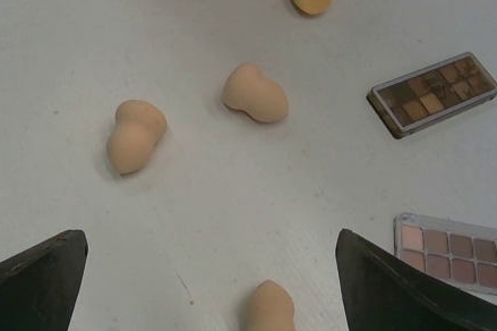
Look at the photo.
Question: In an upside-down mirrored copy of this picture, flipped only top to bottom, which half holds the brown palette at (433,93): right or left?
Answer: Right

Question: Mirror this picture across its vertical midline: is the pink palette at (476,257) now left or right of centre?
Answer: Left

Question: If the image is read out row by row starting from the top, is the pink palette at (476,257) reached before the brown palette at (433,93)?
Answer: No

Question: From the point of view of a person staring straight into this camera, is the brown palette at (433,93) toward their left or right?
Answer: Left

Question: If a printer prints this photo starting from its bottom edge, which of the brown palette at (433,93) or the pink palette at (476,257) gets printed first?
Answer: The pink palette

